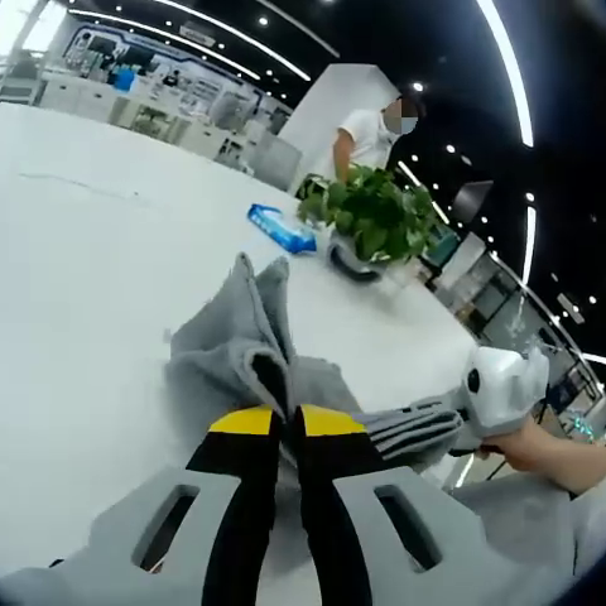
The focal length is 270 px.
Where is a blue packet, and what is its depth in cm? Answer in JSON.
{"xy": [267, 217], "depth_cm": 60.6}
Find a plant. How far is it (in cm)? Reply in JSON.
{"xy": [388, 221], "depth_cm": 58.4}
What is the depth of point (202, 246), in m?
0.397
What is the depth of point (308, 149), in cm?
319.1
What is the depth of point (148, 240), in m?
0.326
